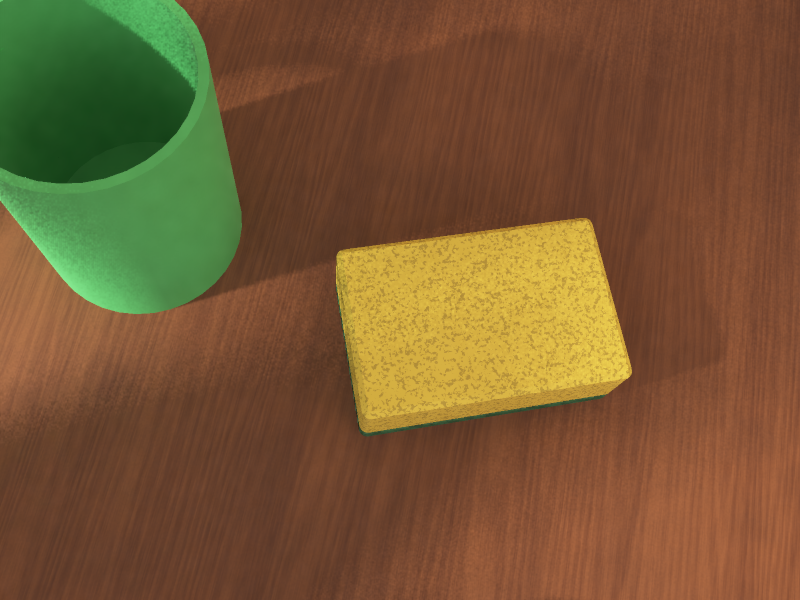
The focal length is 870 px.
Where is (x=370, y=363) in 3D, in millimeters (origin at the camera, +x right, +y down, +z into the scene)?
(-10, 21, 283)

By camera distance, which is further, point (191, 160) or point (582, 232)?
point (582, 232)

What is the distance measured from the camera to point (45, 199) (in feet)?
0.752

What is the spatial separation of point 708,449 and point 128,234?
8.43 inches

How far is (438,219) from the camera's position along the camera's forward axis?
13.32 inches

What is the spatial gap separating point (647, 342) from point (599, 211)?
0.183 feet

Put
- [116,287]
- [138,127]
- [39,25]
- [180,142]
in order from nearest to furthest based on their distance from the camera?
[180,142] < [39,25] < [116,287] < [138,127]

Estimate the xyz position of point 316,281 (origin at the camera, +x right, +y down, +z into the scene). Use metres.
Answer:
(-0.031, -0.007, 0.326)

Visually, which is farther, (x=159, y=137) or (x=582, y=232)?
(x=159, y=137)

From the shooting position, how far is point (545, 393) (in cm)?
29.0

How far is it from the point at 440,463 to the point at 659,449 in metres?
0.080

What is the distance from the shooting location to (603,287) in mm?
299

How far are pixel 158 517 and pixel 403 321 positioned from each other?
106 mm

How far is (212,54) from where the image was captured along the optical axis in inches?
14.00

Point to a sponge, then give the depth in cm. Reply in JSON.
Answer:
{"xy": [478, 325], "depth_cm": 29.0}

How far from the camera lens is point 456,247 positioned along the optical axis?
0.299 m

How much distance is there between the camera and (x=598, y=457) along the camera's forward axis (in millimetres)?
312

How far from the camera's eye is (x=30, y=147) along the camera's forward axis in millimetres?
293
